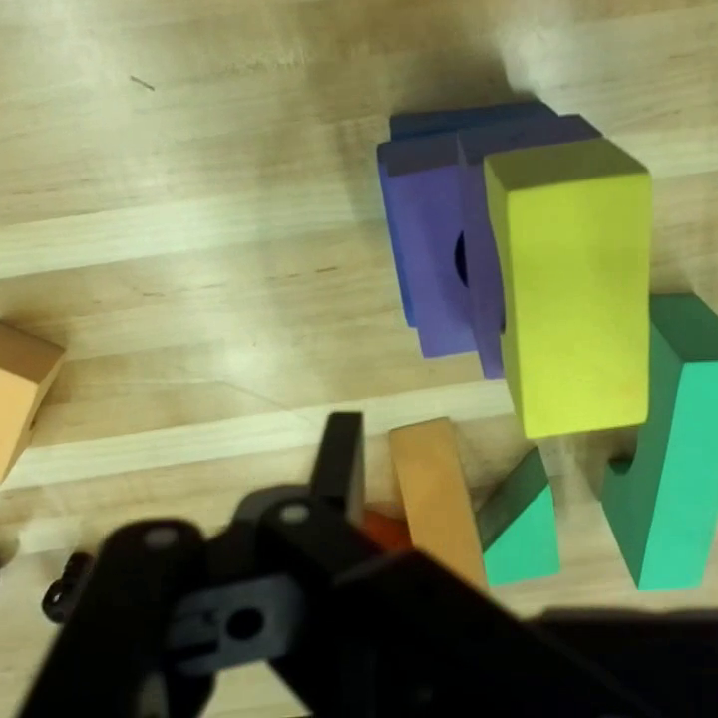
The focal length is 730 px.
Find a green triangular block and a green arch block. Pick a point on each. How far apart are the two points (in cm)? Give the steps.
Green triangular block: at (527, 544), depth ~ 43.4 cm
Green arch block: at (695, 470), depth ~ 36.3 cm
Gap in the image plane ~ 9.3 cm
Depth gap = 43.4 - 36.3 = 7.1 cm
Total distance = sqrt(gap in the image plane**2 + depth gap**2) = sqrt(9.3**2 + 7.1**2) = 11.7 cm
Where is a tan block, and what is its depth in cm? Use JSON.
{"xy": [436, 489], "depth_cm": 41.8}
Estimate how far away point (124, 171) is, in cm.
34.8
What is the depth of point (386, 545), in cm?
44.7
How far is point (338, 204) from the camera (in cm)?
36.4
